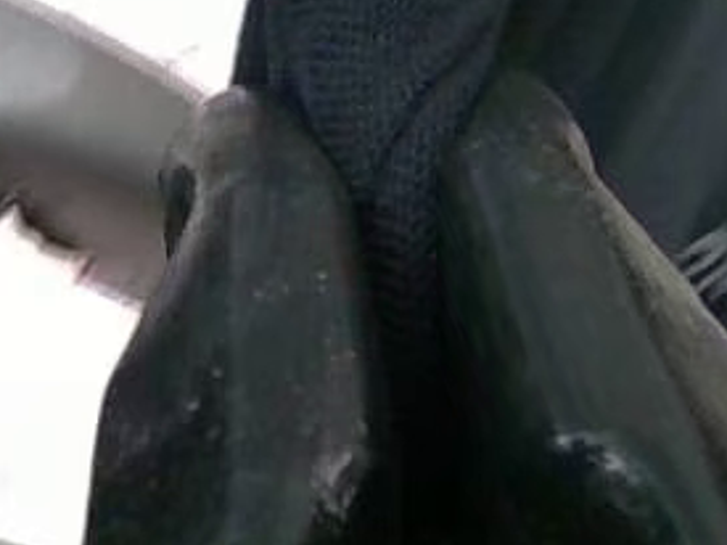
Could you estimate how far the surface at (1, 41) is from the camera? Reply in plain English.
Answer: I'd estimate 36.7 cm.
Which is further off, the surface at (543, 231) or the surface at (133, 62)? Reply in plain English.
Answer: It's the surface at (133, 62).
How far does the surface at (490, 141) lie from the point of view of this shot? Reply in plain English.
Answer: It's about 7.2 cm away.
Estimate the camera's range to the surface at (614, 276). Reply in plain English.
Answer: Maybe 6.5 cm.
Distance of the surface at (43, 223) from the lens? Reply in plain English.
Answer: 40.0 cm, roughly.
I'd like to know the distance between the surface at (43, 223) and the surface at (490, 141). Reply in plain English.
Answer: ~35.4 cm
